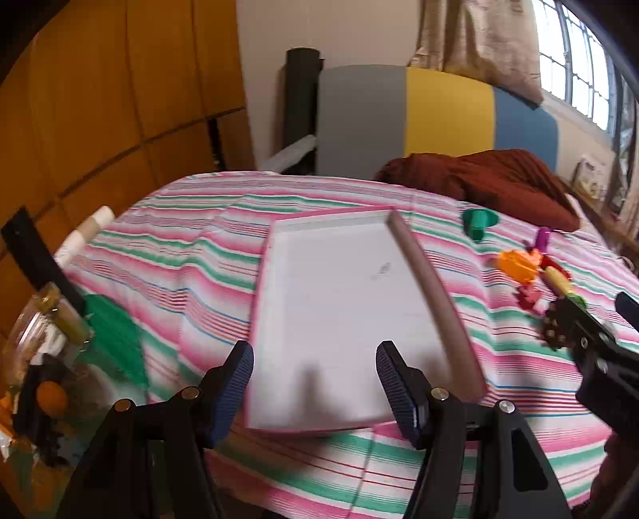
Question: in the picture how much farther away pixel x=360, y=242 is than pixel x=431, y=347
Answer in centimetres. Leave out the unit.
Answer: 12.8

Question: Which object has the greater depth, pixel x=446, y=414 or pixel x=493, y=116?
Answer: pixel x=493, y=116

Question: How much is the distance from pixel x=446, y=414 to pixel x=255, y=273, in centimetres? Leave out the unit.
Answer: 28.2

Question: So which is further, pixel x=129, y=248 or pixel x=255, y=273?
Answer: pixel x=129, y=248

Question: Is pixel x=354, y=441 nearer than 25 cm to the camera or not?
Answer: Yes.

